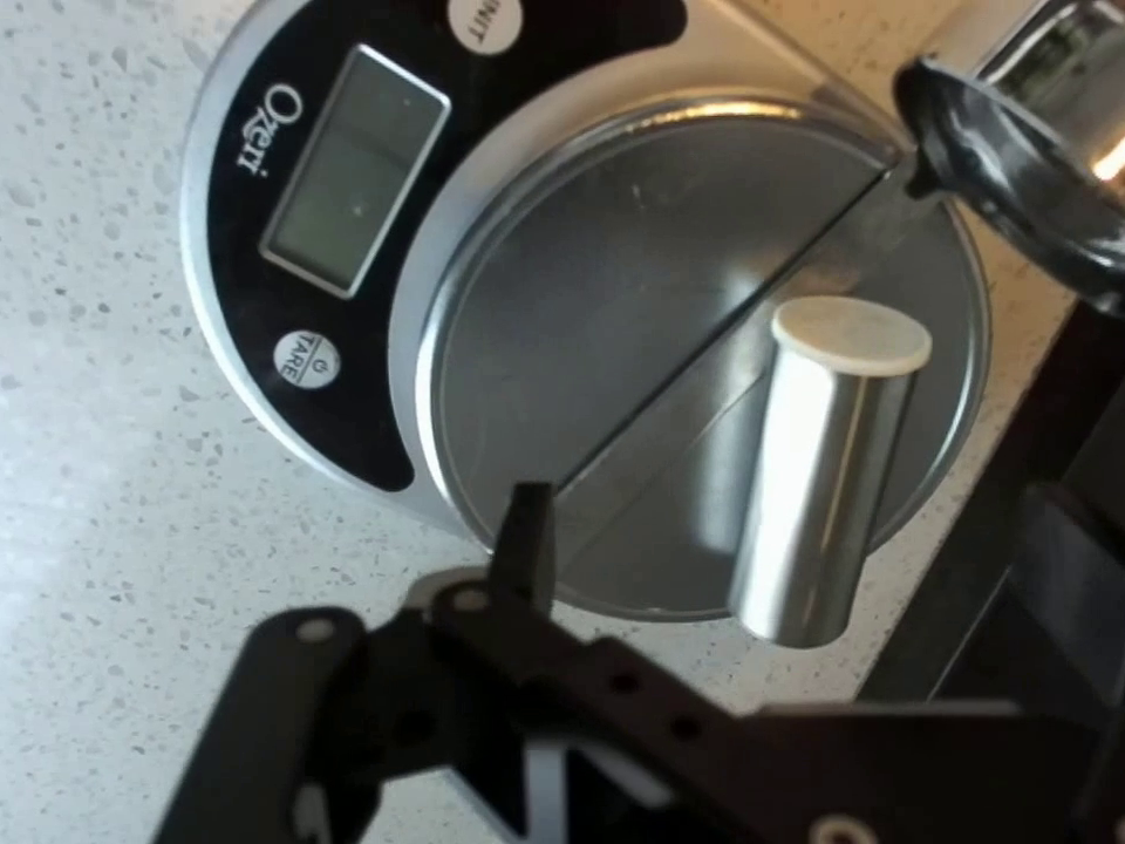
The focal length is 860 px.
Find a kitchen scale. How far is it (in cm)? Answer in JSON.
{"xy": [523, 191], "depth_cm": 18.5}
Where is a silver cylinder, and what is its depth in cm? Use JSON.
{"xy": [851, 344], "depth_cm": 18.3}
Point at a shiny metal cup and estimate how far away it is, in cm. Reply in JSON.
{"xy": [1090, 130], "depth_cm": 12.8}
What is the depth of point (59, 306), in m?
0.217
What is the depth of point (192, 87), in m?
0.198
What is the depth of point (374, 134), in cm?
19.0
